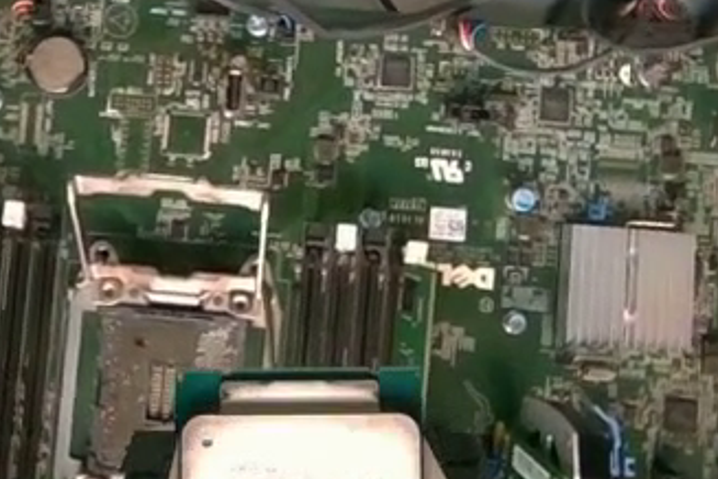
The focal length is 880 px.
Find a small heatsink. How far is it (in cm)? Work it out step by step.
Position in the image: (631, 288)
Endpoints: (560, 285), (694, 291)
Size in pixels = √((694 - 560)² + (291 - 285)²) = 134 px
Actual size ≈ 4.7 cm
Distance = focal length · actual size / size in pixels = 880 · 4.7 / 134 = 30.9 cm
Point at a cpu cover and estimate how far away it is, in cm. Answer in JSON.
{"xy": [163, 231], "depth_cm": 31.5}
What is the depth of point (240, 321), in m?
0.31
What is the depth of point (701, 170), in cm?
31.3
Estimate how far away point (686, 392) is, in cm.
30.7
